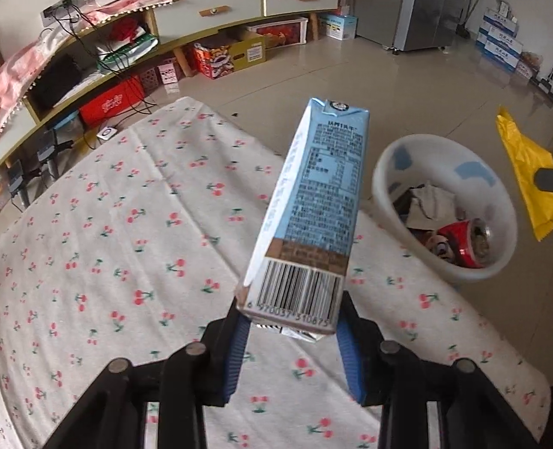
How much distance separates the camera from the carton seen at 314,203? Round it. Spell it out. Answer: Ten centimetres.
Please estimate how far pixel 366,341 lies from pixel 443,91. Round it. Spell it out. Answer: One hundred thirty-three centimetres.
Estimate how far pixel 91,184 lies from the carton seen at 314,203 in the physical scene. Round it. Spell it out. Answer: Twenty-six centimetres.
What distance is pixel 91,184 from the camera at? Round it. Spell it out. Answer: Twenty-four centimetres.
which one is more distant pixel 443,91 or pixel 366,341 Answer: Pixel 443,91.
Let me know the depth of pixel 501,236. Round it. Spell it out. Answer: Twenty-two centimetres.
How far into the scene is pixel 189,89, counting from the camera? Round it. Spell it out. Answer: Ninety-two centimetres.
